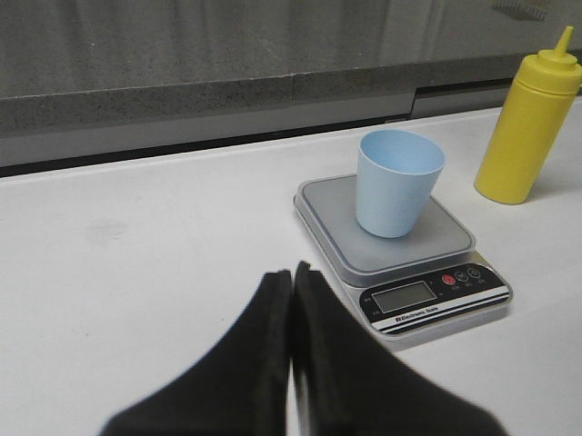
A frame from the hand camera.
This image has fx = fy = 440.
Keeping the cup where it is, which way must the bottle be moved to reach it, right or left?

left

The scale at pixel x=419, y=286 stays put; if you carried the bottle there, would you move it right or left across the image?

left

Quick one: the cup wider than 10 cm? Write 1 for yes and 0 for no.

0

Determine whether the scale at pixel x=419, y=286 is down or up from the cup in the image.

down

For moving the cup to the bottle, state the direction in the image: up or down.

up

